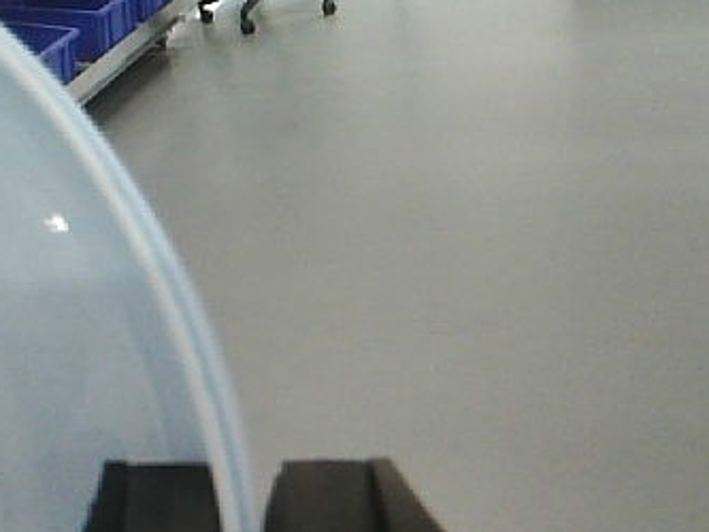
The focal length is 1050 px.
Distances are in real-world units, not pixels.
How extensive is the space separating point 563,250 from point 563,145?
54.9 centimetres

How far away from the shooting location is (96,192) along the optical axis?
0.133 meters

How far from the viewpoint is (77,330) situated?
14.7 cm

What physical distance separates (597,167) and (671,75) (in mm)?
627

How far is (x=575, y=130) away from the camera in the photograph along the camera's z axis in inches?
108.95

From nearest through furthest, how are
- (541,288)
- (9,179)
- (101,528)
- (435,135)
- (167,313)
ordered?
(101,528) → (167,313) → (9,179) → (541,288) → (435,135)

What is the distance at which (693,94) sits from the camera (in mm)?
2872

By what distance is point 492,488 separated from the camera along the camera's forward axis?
1608 millimetres

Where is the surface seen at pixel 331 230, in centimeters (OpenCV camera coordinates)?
(-5.4, -8.3, 244.7)

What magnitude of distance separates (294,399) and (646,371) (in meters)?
0.591

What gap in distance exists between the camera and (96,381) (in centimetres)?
14.8

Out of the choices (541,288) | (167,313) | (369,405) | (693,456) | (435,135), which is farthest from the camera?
(435,135)

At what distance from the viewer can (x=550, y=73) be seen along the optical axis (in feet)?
10.431

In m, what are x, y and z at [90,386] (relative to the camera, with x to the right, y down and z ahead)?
(-0.038, 0.017, 0.148)

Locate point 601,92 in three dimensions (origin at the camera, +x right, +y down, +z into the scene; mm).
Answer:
(673, -479, 2981)

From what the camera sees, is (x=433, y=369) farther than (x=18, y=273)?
Yes

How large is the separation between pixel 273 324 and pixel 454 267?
1.322 feet

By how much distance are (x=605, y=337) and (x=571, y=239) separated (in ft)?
1.265

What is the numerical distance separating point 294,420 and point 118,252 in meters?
1.699

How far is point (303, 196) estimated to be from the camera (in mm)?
2639

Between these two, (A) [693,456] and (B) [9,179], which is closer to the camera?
(B) [9,179]

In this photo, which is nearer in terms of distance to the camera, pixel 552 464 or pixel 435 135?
pixel 552 464

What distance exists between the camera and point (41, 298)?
0.494 ft
